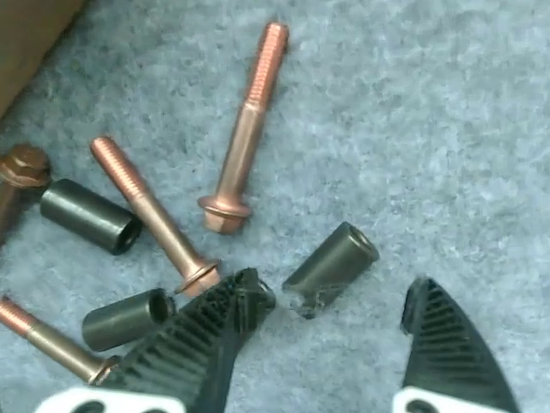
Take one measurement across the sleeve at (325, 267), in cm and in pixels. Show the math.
True span ~ 1.7 cm
Edge pixels: (312, 254), (345, 288)
Span in the image = sqrt((345 - 312)**2 + (288 - 254)**2) = 47 px
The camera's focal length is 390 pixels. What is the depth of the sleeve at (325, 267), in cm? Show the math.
Depth = focal length * true span / span in the image = 390 * 1.7 / 47 = 14.1 cm
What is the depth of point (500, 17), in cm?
12.5
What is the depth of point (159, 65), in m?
0.150
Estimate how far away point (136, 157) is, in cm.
15.9
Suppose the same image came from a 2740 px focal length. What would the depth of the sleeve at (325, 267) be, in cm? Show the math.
Depth = focal length * true span / span in the image = 2740 * 1.7 / 47 = 99.1 cm
